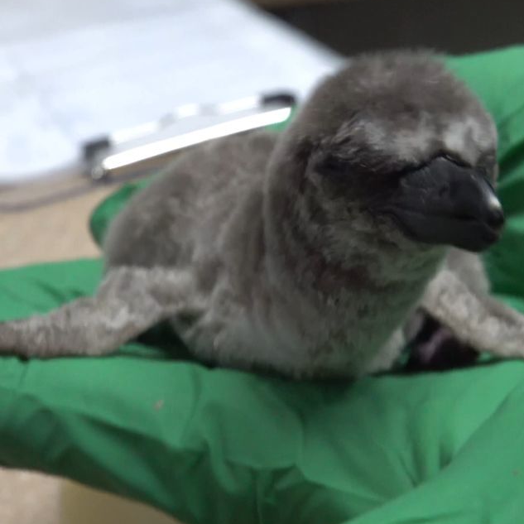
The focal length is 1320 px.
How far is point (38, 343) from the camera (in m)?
0.430
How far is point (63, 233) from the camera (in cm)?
61.8
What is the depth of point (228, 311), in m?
0.439
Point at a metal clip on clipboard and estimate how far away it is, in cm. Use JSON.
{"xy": [179, 134], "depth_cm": 65.5}
